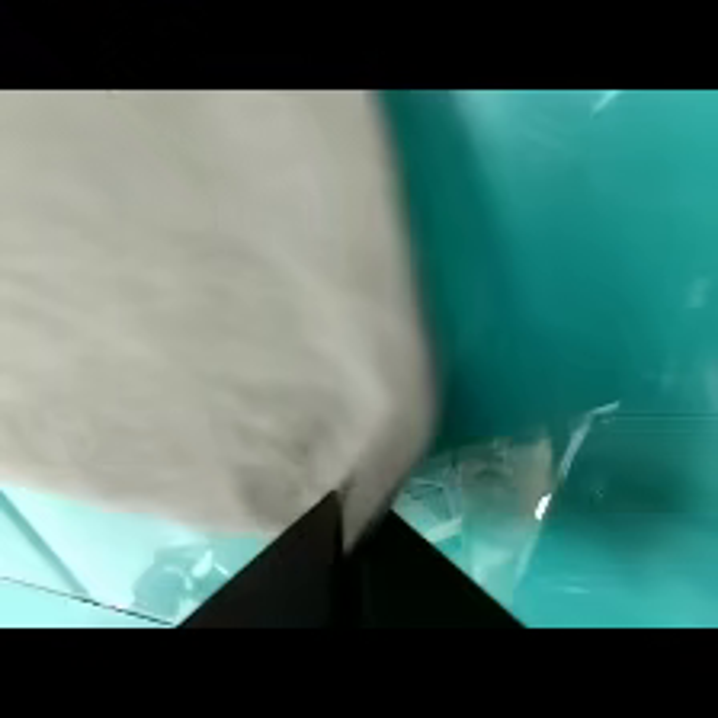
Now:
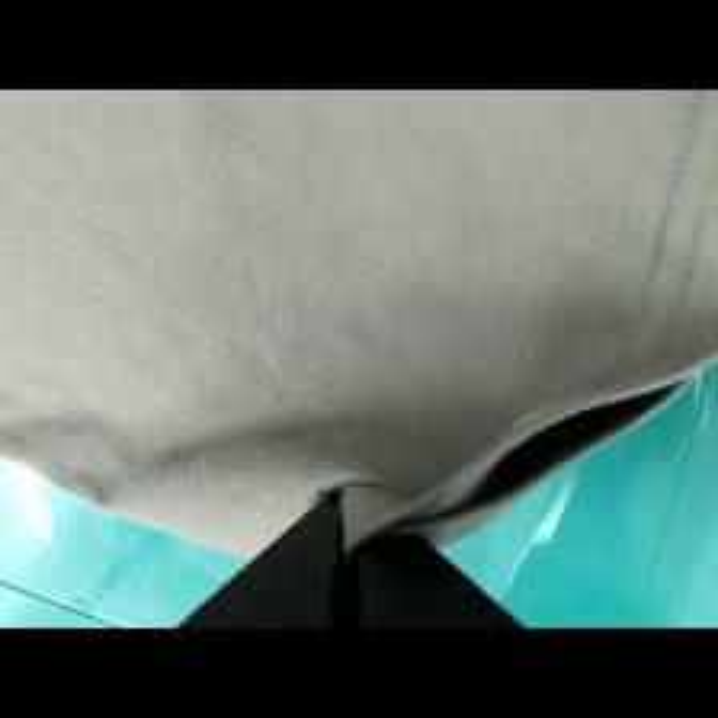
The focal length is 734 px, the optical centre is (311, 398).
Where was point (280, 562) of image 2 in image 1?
on the gripper
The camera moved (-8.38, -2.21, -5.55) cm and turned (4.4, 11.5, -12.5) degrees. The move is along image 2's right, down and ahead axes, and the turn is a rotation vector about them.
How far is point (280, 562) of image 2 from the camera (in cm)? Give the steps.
Match in image 1: it moves with the camera, so can't triangulate
Depth ≈ 15.1 cm
